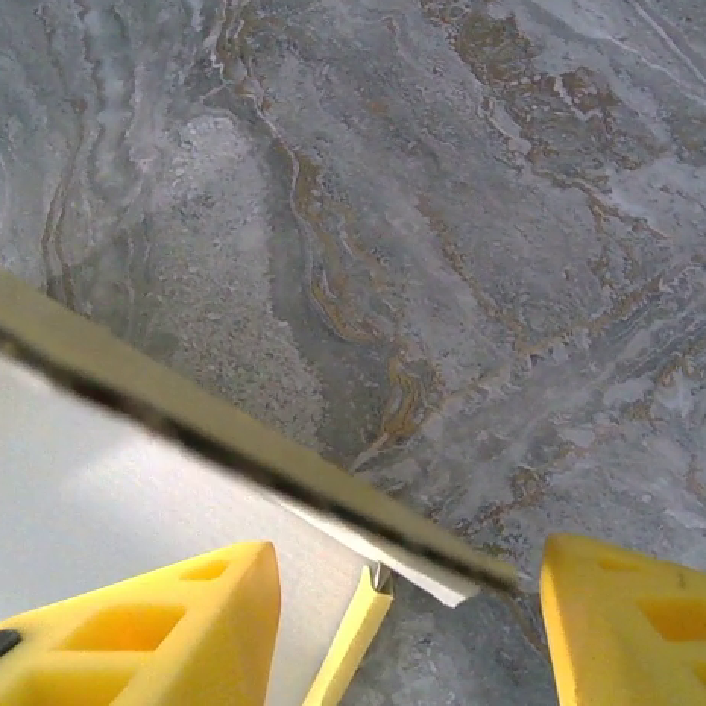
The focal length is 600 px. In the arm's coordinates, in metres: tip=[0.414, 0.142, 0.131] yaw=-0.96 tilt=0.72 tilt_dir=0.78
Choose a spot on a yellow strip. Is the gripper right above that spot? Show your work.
Yellow strip: at (366, 611)
Going straight down, the gripper lands at: (459, 531)
Gap right in the image ≈ -0.029 m
Gap up in the image ≈ -0.024 m
Image right, in the arm's axes = (cos(yaw), sin(yaw)) = (cos(-0.96), sin(-0.96)) = (0.574, -0.819)
Image up, in the arm's axes = (-sin(yaw), cos(yaw)) = (0.819, 0.574)
Move = gap right × image right + gap up × image up = -0.029 × (0.574, -0.819) + (-0.024) × (0.819, 0.574) = (-0.036, 0.010) m
Goal = tip + move = (0.414, 0.142) + (-0.036, 0.010) = (0.378, 0.152) m
Length of the move = √((-0.036)² + 0.010²) = 0.037 m
Lined up (within 0.02 m)? 0.037 ≥ 0.02, so no
